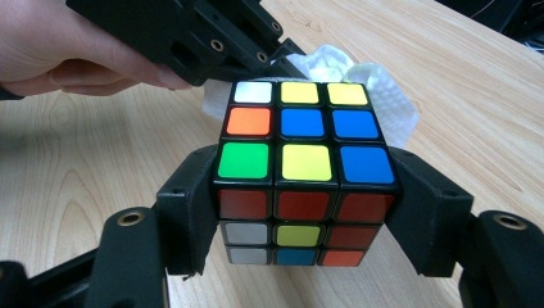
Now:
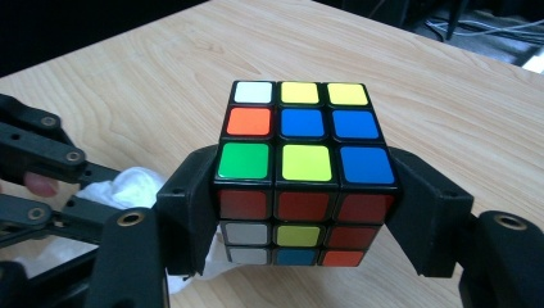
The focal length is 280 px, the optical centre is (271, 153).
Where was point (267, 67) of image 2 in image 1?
[365, 56]
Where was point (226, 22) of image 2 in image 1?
[327, 0]
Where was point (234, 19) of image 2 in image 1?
out of view
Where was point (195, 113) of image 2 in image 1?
hidden
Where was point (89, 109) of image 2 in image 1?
hidden
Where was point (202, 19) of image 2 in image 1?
out of view
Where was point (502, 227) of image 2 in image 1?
on the gripper
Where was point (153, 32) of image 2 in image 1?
out of view
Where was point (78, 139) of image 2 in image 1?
hidden
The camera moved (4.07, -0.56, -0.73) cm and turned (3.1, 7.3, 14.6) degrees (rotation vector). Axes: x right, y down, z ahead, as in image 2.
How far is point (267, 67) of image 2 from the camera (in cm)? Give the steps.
In image 1: (365, 56)
Lens distortion: small
With the camera's turn undone = (365, 56) rotated by (-3.1, -7.3, -14.6) degrees = (302, 60)
Disparity in x = 302 − 267 = 35 px
Pixels from centre = 302 − 271 = 31 px
Depth = (focal length × move right − pixels from centre × move ahead) / disparity = (280 × 4.07 − 31 × (-0.73)) / 35 = (1139.6 − (-22.63)) / 35 = 1162.23 / 35 = 33.2 cm
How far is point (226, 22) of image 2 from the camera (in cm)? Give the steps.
In image 1: (327, 0)
Lens distortion: small
With the camera's turn undone = (327, 0) rotated by (-3.1, -7.3, -14.6) degrees = (253, 16)
Disparity in x = 253 − 226 = 27 px
Pixels from centre = 253 − 271 = -18 px
Depth = (focal length × move right − pixels from centre × move ahead) / disparity = (280 × 4.07 − (-18) × (-0.73)) / 27 = (1139.6 − 13.14) / 27 = 1126.46 / 27 = 41.7 cm
